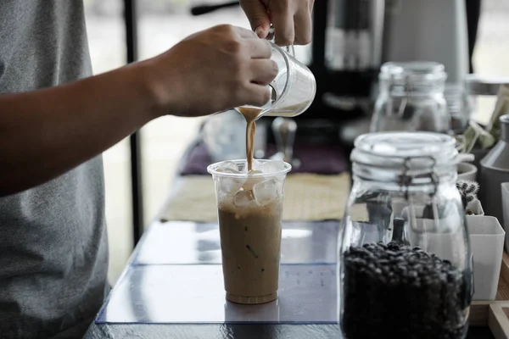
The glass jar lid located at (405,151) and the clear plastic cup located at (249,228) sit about 21.8 cm from each other.
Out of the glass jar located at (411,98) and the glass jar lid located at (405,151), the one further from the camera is the glass jar.
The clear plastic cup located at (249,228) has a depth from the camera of 109.2 cm.
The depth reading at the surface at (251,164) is 113.0 cm.
